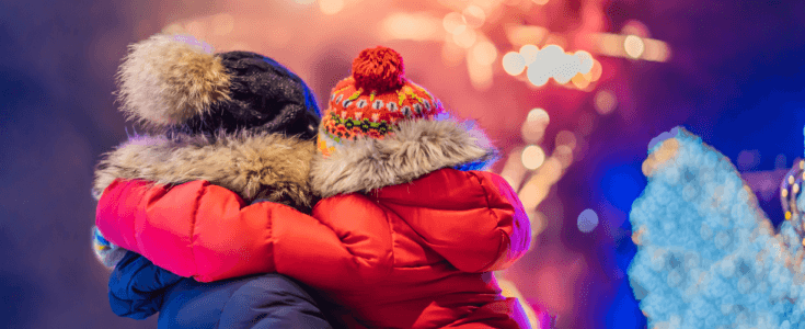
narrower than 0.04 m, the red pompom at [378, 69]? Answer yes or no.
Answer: No
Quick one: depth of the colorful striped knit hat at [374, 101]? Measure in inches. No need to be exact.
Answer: Maybe 27 in.
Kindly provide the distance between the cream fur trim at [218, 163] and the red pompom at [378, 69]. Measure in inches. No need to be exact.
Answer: Around 9 in.
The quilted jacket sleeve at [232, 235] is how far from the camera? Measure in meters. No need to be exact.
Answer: Approximately 0.61 m.
